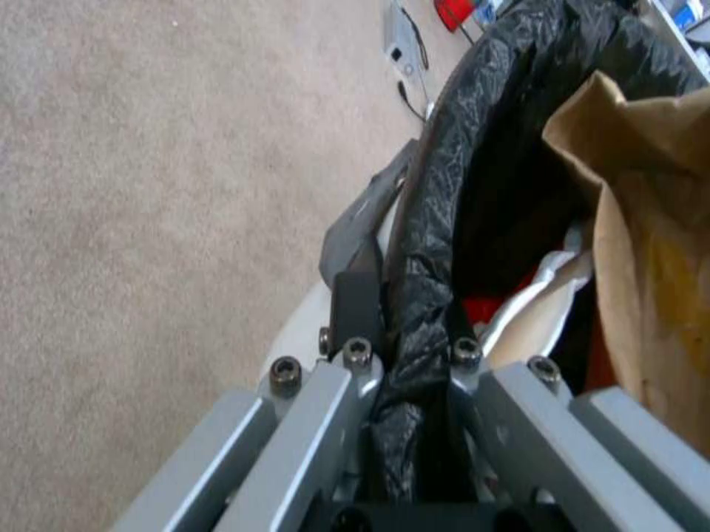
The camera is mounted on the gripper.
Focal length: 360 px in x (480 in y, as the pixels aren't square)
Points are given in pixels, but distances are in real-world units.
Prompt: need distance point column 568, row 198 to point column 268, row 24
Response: 87.1 centimetres

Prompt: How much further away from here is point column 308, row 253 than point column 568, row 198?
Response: 52.7 centimetres

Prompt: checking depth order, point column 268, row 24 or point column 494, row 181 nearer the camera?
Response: point column 494, row 181

